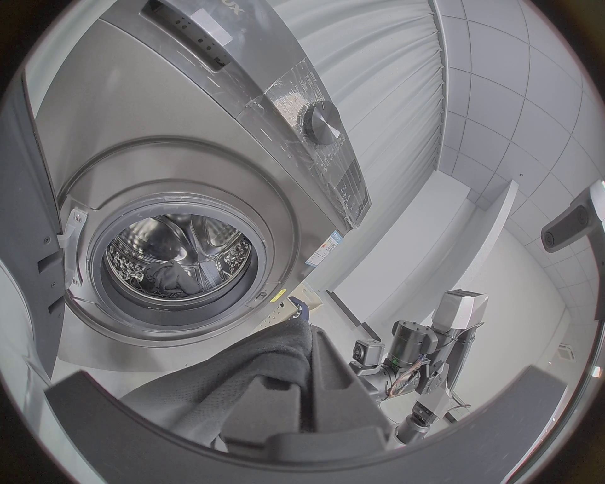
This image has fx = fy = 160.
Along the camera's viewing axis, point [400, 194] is 1877 mm out.
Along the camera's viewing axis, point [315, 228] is 344 mm out.
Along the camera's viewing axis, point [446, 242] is 2017 mm out.
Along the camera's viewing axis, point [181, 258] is 528 mm out.
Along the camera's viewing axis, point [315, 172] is 242 mm out.
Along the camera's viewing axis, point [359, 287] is 2444 mm out.
